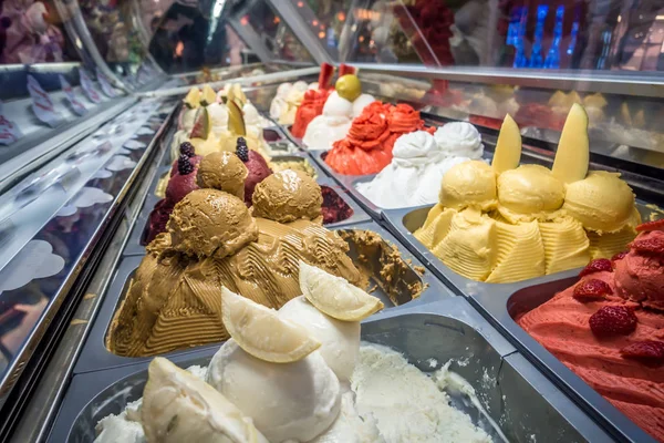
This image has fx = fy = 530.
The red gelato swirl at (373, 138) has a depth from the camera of 850 mm.
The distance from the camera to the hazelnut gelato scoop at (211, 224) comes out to 412 mm.
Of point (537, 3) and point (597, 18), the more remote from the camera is point (537, 3).
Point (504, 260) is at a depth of 499 mm.
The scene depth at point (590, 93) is 560 mm.
